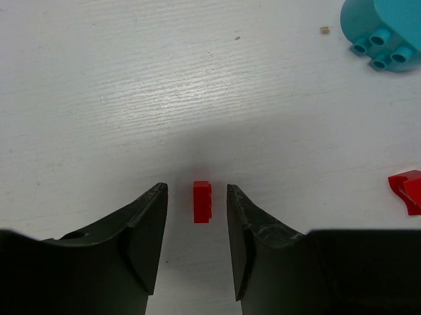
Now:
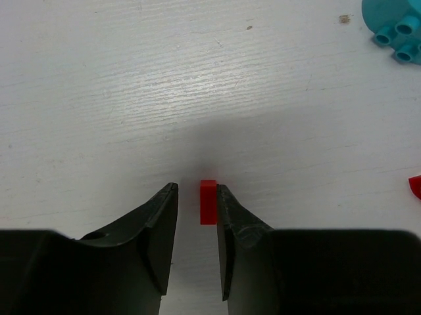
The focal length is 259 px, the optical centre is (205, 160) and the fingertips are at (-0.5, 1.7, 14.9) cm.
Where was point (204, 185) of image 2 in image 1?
[197, 185]
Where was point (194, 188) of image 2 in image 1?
[187, 189]
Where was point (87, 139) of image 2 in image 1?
[85, 143]
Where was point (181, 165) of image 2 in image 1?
[175, 167]
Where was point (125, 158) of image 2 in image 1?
[121, 161]
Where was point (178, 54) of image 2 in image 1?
[171, 63]
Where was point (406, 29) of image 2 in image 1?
[378, 40]
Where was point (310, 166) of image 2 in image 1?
[297, 167]
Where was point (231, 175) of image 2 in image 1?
[223, 176]
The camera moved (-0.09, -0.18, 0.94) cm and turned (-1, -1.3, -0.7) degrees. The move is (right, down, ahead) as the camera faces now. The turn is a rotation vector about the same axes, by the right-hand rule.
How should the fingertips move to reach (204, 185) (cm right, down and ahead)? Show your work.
Match in image 1: (197, 185)
Lens distortion: small
Without the rotation = (197, 185) rotated by (1, 1.3, 0.7) degrees = (203, 180)
Shift in y = 180 − 185 = -5 px, too small to triangulate
Depth ≈ 15.9 cm
Right of the camera = (x − centre x) × depth ÷ focal length = (204 − 205) × 15.9 ÷ 259 = -0.1 cm
Down from the camera = (y − centre y) × depth ÷ focal length = (185 − 160) × 15.9 ÷ 259 = 1.5 cm
From the fingertips = (right, down, depth) − fingertips = (-0.1, 1.5, 15.9) − (-0.5, 1.7, 14.9) = (0.4, -0.2, 1.0) cm
Between the fingers? maybe
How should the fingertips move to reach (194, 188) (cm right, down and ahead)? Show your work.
Match in image 1: (187, 189)
Lens distortion: small
Without the rotation = (187, 189) rotated by (1, 1.3, 0.7) degrees = (193, 184)
Shift in y = 184 − 188 = -4 px, too small to triangulate
Depth ≈ 16.6 cm
Right of the camera = (x − centre x) × depth ÷ focal length = (194 − 205) × 16.6 ÷ 259 = -0.7 cm
Down from the camera = (y − centre y) × depth ÷ focal length = (188 − 160) × 16.6 ÷ 259 = 1.8 cm
From the fingertips = (right, down, depth) − fingertips = (-0.7, 1.8, 16.6) − (-0.5, 1.7, 14.9) = (-0.2, 0.1, 1.7) cm
Between the fingers? maybe
